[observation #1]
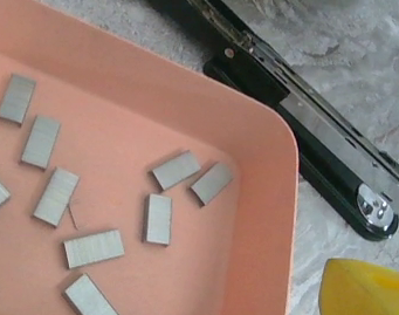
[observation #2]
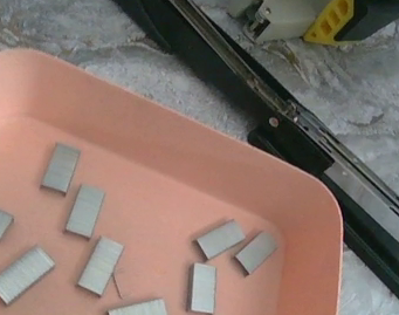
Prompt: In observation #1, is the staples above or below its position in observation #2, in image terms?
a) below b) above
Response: b)

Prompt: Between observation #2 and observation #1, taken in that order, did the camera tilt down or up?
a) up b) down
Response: b)

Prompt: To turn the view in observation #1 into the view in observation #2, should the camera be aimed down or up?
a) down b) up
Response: b)

